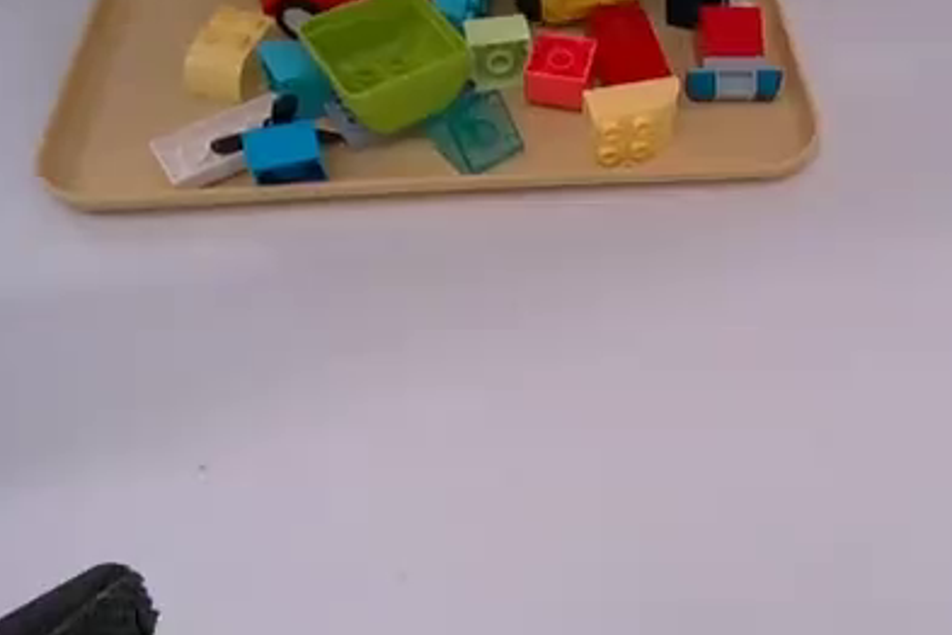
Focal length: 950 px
With x increasing toward the image's left edge, which of the dark teal block at (x=473, y=136) or the pale-yellow block at (x=631, y=119) has the larger x? the dark teal block
In image pixel coordinates, with x growing rightward, does the pale-yellow block at (x=631, y=119) have a larger x value than the dark teal block at (x=473, y=136)? yes
